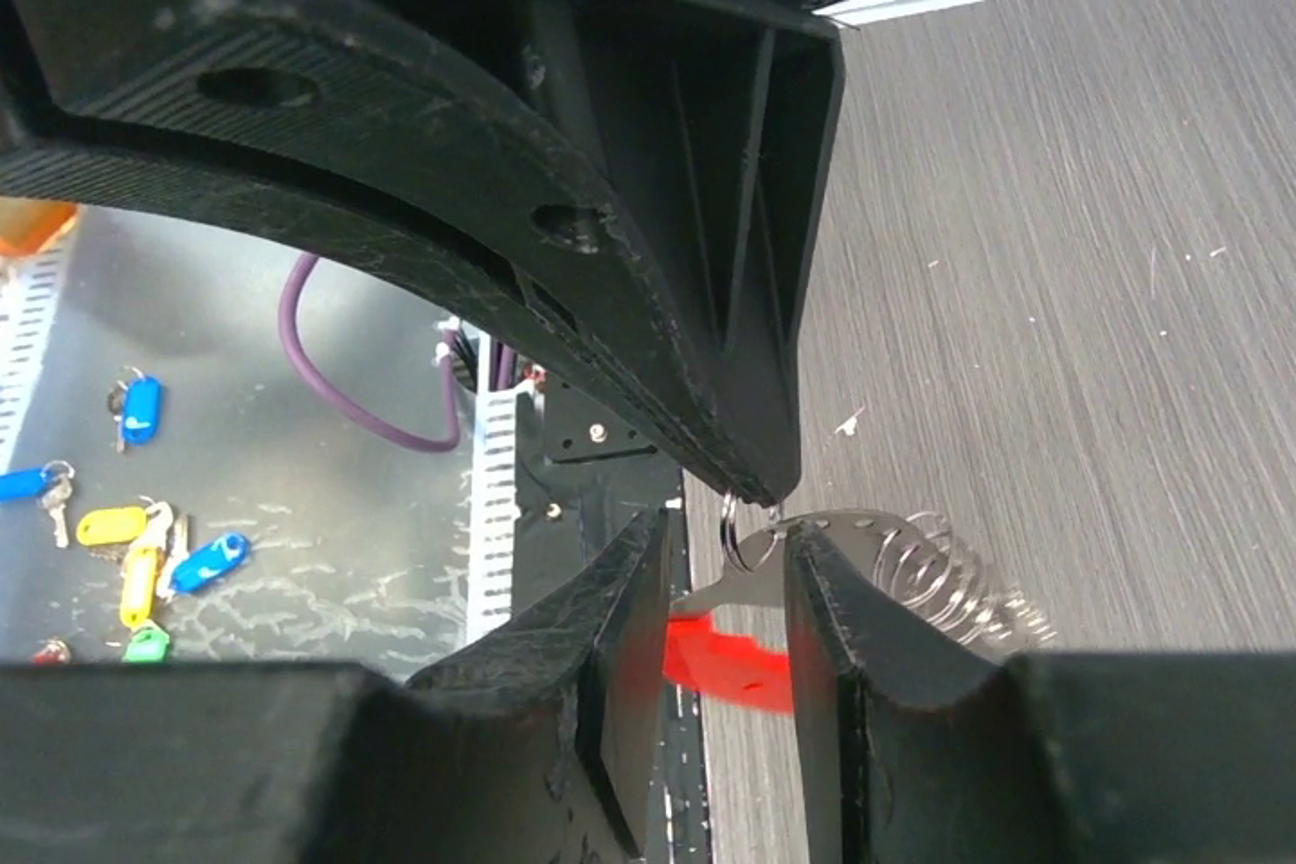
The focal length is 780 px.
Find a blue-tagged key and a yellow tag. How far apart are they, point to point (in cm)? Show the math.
Blue-tagged key: at (216, 558), depth ~ 46.8 cm
Yellow tag: at (141, 562), depth ~ 47.2 cm
Difference across the image ~ 5.0 cm
Depth difference = 47.2 - 46.8 = 0.4 cm
Straight-line distance = sqrt(difference across the image**2 + depth difference**2) = sqrt(5.0**2 + 0.4**2) = 5.0 cm
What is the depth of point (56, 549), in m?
0.492
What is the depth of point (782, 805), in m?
0.381
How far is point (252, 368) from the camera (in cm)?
52.7
